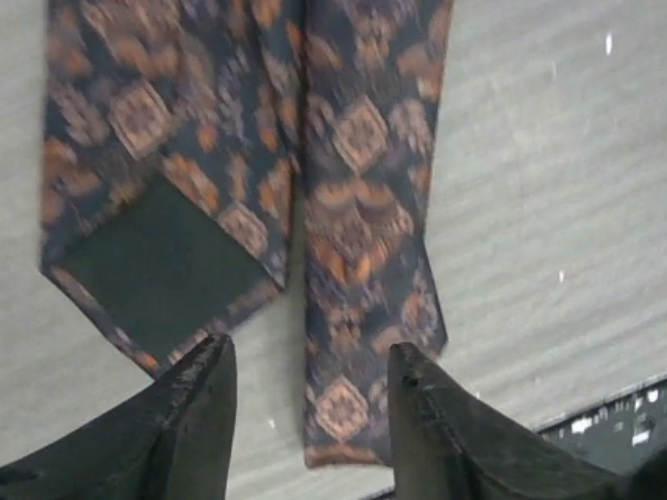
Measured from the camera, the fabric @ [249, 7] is 19.4 cm away.
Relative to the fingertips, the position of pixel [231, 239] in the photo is higher.
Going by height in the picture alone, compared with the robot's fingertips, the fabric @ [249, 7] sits higher.
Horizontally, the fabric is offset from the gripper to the left.
